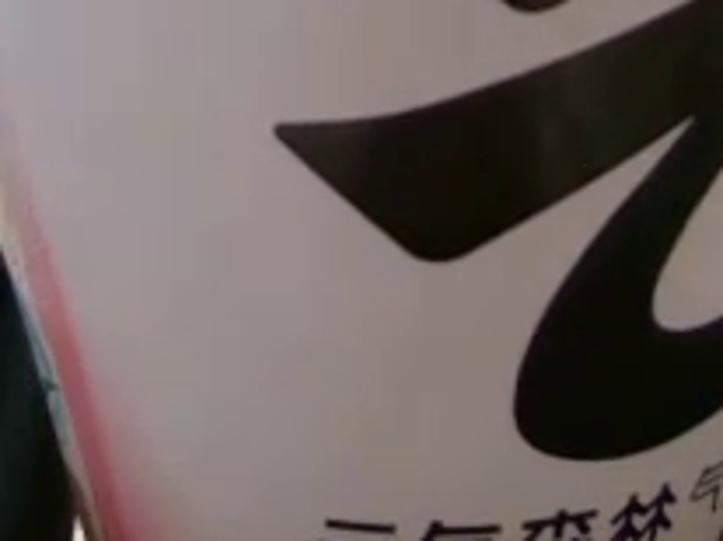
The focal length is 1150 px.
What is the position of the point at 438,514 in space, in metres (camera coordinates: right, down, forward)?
(0.005, 0.015, 0.072)

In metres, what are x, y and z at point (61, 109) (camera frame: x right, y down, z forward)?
(-0.016, -0.009, 0.060)

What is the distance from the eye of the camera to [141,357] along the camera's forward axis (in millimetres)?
68

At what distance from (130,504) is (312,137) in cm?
3.3

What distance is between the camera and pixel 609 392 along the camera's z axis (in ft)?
0.228

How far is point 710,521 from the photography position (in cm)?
8.3

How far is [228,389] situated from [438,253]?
0.016 m

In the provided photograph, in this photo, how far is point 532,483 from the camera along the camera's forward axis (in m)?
0.072

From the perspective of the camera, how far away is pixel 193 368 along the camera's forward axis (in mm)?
67

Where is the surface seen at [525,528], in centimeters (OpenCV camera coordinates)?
(1.0, 1.7, 7.4)

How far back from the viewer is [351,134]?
57mm

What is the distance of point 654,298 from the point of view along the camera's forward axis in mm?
67

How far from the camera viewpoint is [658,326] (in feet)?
0.223

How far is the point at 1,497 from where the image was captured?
3.26 inches

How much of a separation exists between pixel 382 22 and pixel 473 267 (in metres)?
0.015
